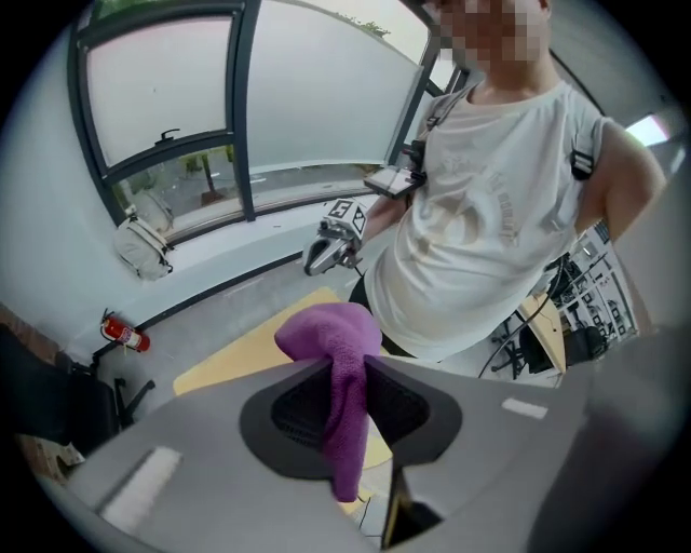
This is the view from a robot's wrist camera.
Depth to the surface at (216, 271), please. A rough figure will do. 105 cm
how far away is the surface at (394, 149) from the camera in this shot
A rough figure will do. 161 cm
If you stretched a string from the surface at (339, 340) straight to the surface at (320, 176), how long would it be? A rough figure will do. 178 cm
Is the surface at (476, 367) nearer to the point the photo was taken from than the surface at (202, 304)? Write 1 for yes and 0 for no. 0
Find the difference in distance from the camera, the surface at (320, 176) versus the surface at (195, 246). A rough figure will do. 57 cm
